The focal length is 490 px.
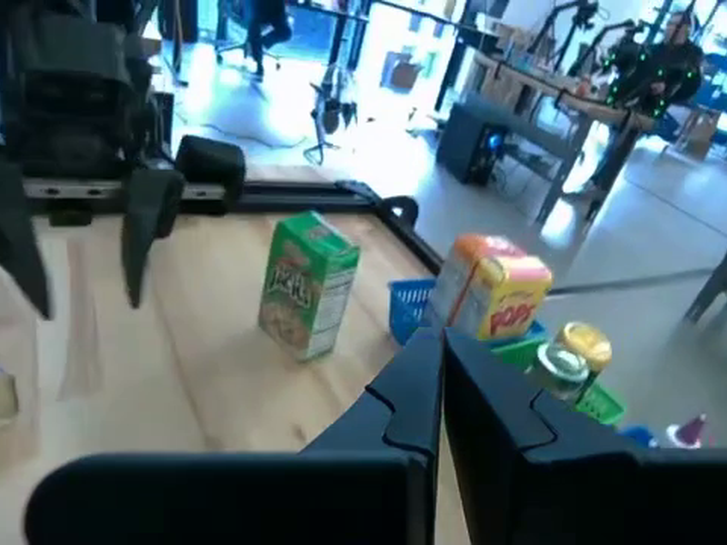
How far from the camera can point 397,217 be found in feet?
2.556

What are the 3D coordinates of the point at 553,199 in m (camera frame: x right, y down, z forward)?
(1.322, -0.510, 3.324)

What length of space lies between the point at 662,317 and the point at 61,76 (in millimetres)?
3006

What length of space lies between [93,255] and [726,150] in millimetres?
5591

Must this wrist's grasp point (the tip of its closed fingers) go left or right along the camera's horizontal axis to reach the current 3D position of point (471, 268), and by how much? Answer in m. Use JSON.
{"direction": "right", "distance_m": 0.090}

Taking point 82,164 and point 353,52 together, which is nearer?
point 82,164

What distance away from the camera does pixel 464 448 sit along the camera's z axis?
0.276ft

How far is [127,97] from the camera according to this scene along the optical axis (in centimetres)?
27.2

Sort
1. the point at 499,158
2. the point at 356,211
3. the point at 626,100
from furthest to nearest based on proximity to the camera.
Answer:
the point at 499,158 > the point at 626,100 > the point at 356,211

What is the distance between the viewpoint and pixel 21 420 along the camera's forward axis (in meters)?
0.367

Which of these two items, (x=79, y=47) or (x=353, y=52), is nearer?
(x=79, y=47)

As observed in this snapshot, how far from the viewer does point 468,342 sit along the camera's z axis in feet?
0.314

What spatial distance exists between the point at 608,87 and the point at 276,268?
341.7 centimetres

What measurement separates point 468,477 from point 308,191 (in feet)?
2.356

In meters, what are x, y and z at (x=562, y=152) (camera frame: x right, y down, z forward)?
(1.362, -0.823, 3.259)

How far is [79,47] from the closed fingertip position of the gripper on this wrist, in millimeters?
242

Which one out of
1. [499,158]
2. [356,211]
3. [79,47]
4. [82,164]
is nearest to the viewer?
[79,47]

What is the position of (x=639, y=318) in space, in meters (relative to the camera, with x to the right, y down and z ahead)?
(1.492, 0.249, 2.540)

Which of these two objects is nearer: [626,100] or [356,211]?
[356,211]

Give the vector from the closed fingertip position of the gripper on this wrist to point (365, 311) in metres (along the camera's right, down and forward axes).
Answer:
(-0.016, 0.027, 0.467)

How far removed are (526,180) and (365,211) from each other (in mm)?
3144

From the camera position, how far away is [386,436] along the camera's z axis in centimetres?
6.2

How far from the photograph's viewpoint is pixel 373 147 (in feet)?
12.423

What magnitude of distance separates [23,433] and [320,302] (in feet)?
0.752

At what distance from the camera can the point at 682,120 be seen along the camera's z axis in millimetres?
4641

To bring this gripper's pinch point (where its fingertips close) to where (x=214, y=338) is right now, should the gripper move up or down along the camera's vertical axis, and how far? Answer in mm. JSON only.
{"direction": "down", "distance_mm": 44}

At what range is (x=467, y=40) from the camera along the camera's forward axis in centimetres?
392.9
